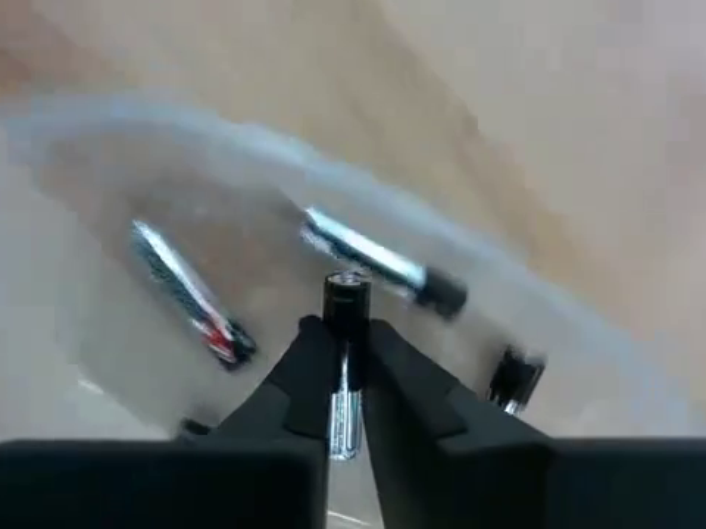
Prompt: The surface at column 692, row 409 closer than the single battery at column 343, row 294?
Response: no

